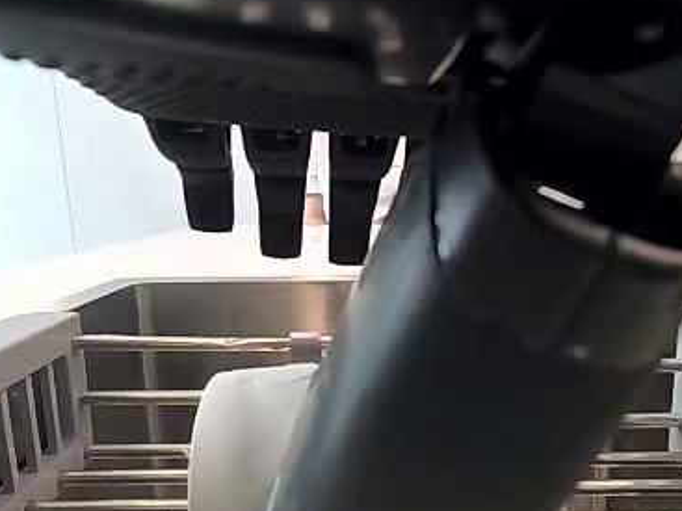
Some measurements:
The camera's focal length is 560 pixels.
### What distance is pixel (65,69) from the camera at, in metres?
Around 0.066 m

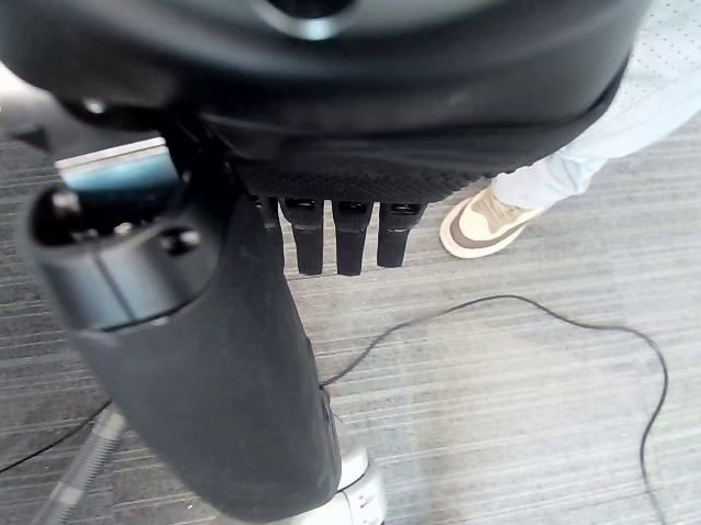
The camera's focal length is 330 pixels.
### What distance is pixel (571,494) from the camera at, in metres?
Around 0.542 m

